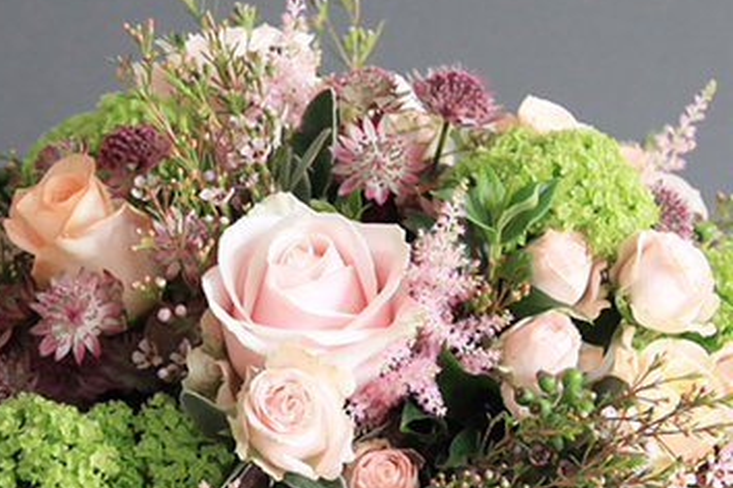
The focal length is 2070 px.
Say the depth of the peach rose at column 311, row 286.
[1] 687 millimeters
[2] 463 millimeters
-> 1
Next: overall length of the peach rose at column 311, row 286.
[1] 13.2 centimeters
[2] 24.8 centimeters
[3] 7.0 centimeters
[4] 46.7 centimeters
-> 3
